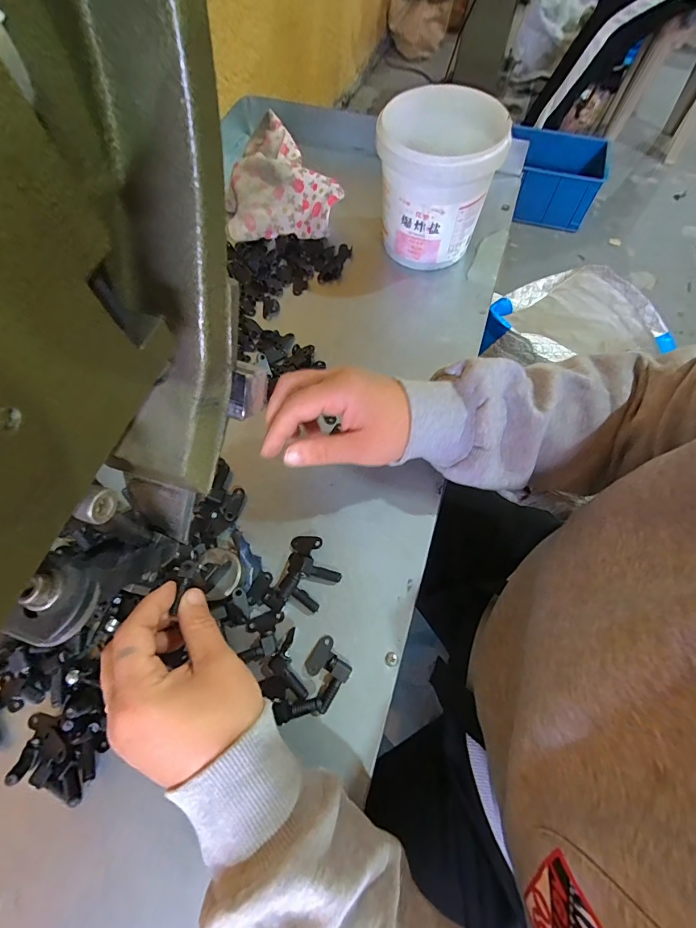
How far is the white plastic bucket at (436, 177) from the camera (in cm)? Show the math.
Opposite edges: (440, 83), (440, 269)
Real size ≈ 20.0 cm
Size in pixels = 269 − 83 = 186 px
Focal length ≈ 400 px
Distance from the camera = focal length × real size / size in pixels = 400 × 20.0 / 186 = 43.0 cm
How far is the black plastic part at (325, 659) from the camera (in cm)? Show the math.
Opposite edges: (317, 641), (344, 682)
Real size ≈ 3.7 cm
Size in pixels = √((344 − 317)² + (682 − 641)²) = 49 px
Distance from the camera = focal length × real size / size in pixels = 400 × 3.7 / 49 = 30.2 cm
